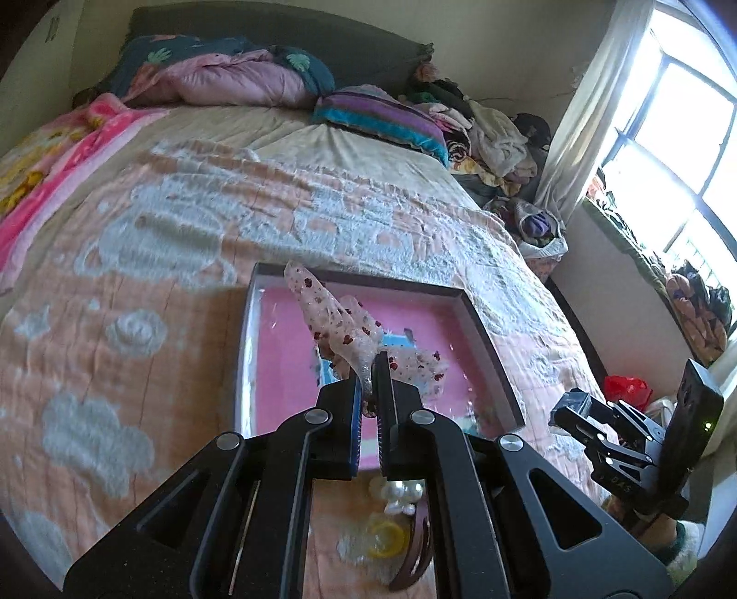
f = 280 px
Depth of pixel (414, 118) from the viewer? 102.4 cm
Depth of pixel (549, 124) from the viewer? 149.6 cm
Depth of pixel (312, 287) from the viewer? 14.7 cm
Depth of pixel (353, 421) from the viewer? 7.4 cm
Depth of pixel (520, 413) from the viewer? 28.1 cm
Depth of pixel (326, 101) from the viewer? 92.1 cm
